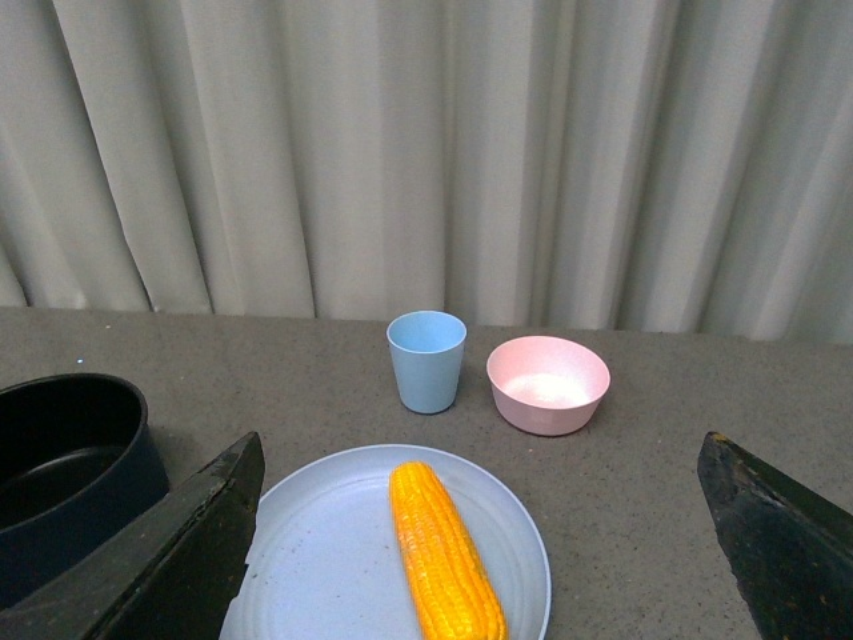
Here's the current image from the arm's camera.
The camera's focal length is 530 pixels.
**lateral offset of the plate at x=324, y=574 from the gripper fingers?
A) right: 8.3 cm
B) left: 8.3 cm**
B

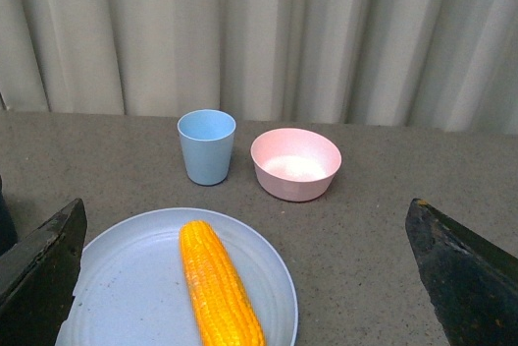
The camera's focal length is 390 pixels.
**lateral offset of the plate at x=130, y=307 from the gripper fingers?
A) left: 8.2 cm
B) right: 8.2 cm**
A

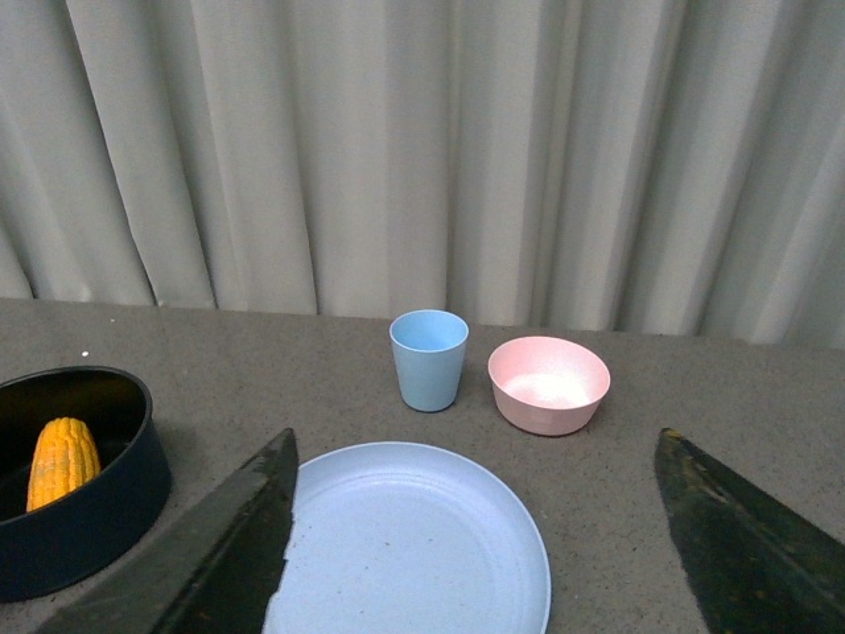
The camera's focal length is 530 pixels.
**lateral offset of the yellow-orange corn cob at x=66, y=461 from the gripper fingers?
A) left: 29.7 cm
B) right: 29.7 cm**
A

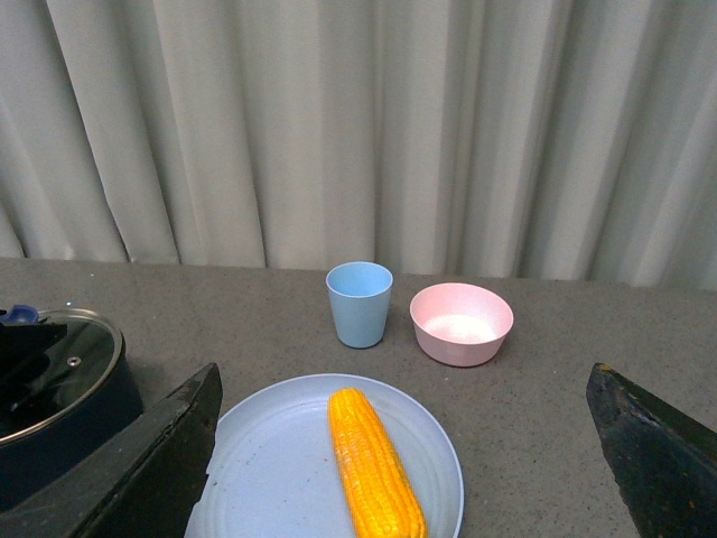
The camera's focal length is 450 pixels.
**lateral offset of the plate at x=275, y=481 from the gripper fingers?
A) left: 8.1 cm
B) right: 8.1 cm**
A

